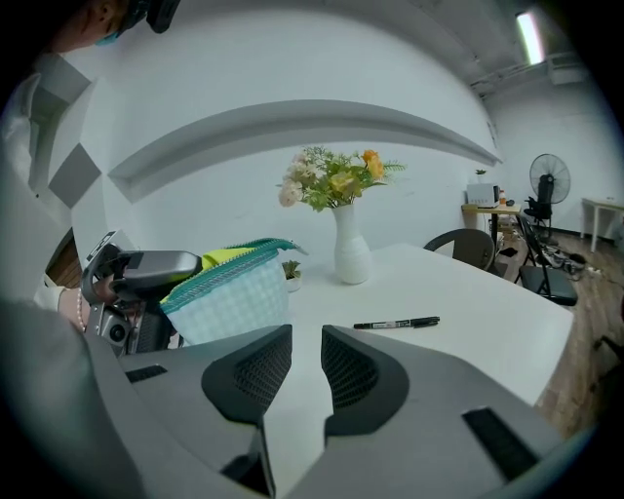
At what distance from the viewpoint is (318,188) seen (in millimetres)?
289

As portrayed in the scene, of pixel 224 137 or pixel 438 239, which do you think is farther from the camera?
pixel 438 239

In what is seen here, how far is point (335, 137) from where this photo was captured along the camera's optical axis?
0.690 m

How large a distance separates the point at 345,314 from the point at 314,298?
10.5 cm

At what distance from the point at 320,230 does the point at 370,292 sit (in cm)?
49.5

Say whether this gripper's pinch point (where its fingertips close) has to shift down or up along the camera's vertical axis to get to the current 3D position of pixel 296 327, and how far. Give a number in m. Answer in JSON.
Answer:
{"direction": "down", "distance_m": 0.097}

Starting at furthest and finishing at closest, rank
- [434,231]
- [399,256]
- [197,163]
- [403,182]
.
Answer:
[434,231] → [403,182] → [197,163] → [399,256]

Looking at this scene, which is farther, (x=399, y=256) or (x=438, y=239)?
(x=438, y=239)

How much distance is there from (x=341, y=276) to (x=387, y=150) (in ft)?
3.076

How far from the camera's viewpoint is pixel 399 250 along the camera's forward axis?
0.503m

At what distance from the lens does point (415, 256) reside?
42.0cm

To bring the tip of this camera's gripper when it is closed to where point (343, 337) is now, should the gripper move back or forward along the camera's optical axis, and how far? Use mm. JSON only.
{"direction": "back", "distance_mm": 22}

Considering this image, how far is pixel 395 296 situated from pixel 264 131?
0.868 m

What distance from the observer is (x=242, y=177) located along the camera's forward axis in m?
0.619

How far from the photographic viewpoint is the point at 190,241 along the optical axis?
0.608 metres

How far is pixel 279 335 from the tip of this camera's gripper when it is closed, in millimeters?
21

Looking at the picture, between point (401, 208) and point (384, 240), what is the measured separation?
262 mm

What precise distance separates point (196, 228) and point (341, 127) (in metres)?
0.952

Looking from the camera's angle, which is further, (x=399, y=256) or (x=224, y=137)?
(x=224, y=137)

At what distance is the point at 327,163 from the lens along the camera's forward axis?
1.042ft

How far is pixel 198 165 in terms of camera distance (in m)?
0.548

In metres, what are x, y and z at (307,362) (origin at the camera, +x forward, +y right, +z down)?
(0.194, -0.001, 0.165)

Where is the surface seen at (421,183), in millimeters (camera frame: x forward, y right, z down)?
(903, 867, -532)

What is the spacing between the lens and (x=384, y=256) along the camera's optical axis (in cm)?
49.3

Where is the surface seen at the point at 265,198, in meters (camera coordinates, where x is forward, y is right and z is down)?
(0.667, -0.203, -0.263)

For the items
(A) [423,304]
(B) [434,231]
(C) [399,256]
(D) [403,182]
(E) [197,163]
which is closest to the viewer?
(A) [423,304]

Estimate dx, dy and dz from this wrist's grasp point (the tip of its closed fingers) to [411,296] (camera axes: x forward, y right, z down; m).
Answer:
(0.154, 0.220, 0.037)
